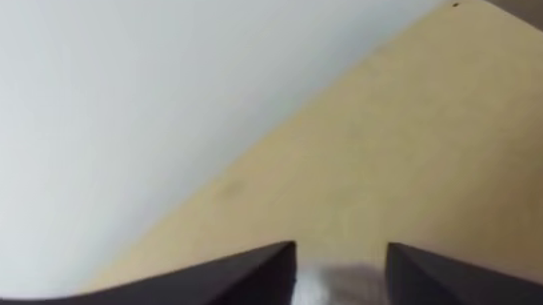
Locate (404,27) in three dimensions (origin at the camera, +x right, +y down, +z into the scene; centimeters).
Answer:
(14.8, -14.2, 48.7)

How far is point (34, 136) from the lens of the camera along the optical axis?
477mm

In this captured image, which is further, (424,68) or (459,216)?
(424,68)

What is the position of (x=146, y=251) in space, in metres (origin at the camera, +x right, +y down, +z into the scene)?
(-0.148, 0.114, 0.512)

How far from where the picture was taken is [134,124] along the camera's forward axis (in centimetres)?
49.5

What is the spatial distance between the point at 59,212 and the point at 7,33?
9.11 inches

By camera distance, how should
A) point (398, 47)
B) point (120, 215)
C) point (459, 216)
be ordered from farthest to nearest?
1. point (120, 215)
2. point (398, 47)
3. point (459, 216)

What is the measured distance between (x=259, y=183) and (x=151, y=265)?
6.37 inches

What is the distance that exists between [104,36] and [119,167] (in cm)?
15.7

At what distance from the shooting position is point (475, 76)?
33.9 cm

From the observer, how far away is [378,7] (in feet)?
1.54

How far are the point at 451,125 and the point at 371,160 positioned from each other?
0.07 meters

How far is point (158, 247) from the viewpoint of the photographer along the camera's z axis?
0.50 metres

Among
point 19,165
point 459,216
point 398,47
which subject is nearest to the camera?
point 459,216

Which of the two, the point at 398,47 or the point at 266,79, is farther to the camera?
the point at 266,79

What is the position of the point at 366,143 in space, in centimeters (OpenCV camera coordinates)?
(7.9, -0.8, 37.7)

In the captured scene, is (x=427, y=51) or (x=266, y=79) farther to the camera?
(x=266, y=79)

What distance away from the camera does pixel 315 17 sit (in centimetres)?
46.6

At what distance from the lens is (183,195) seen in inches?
21.81

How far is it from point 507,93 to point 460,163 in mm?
67

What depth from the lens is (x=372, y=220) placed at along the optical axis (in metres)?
0.32

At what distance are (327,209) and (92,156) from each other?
294 mm

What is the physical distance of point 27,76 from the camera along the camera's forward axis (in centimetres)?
44.0
